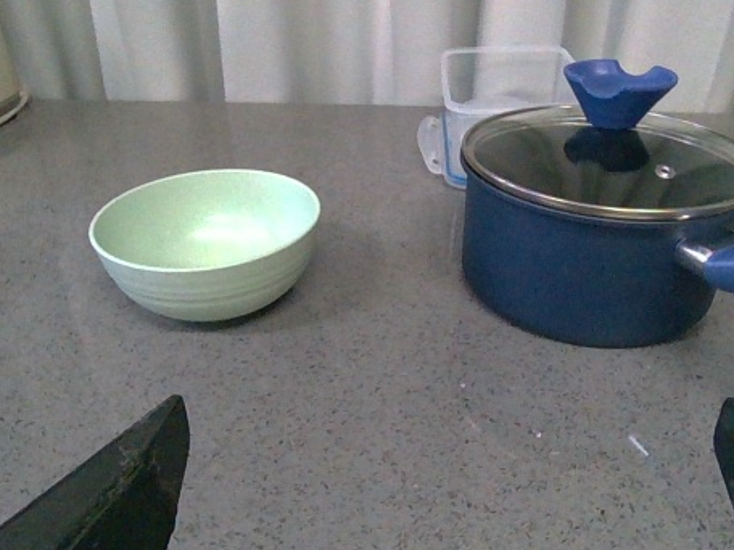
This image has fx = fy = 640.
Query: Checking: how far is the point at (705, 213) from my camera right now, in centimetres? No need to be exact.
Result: 31 centimetres
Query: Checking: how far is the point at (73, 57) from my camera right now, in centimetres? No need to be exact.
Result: 80 centimetres
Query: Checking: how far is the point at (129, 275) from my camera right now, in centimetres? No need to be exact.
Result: 35 centimetres
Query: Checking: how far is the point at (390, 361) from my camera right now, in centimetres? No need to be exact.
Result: 36 centimetres
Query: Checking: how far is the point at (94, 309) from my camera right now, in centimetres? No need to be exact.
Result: 40 centimetres
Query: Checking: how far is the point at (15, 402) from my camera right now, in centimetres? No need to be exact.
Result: 33 centimetres
